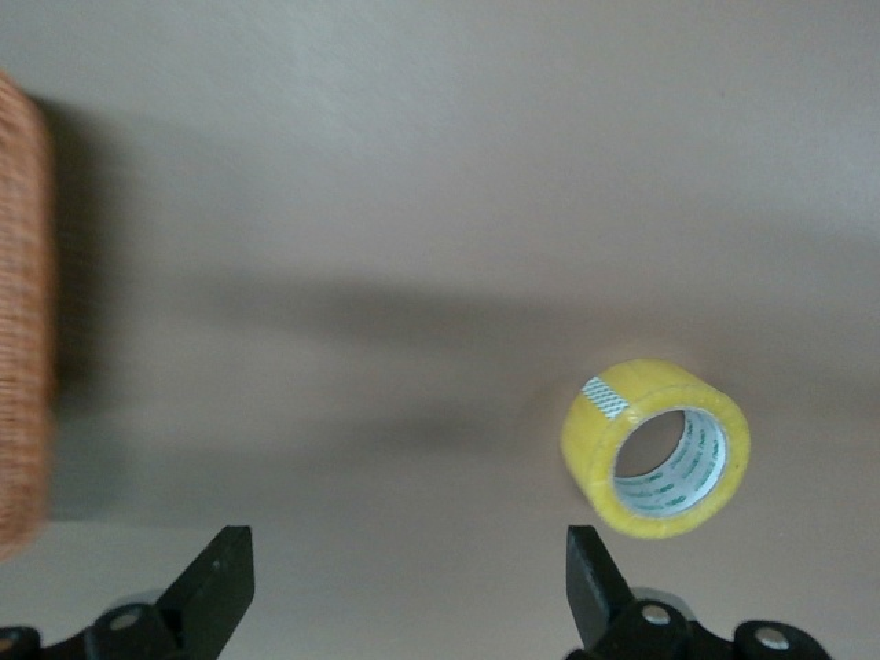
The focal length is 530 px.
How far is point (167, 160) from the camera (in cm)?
27.9
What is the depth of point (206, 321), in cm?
30.6
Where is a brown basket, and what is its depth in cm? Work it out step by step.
Pixel: (25, 248)
Endpoints: (26, 98), (26, 542)
Size in pixels = 542 - 98 = 444 px
True size ≈ 20.6 cm
Distance = focal length · true size / size in pixels = 530 · 20.6 / 444 = 24.6 cm
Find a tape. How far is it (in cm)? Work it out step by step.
Pixel: (664, 502)
Endpoints: (574, 403), (729, 497)
Size in pixels = √((729 - 574)² + (497 - 403)²) = 181 px
True size ≈ 12.2 cm
Distance = focal length · true size / size in pixels = 530 · 12.2 / 181 = 35.7 cm
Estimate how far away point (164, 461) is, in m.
0.325
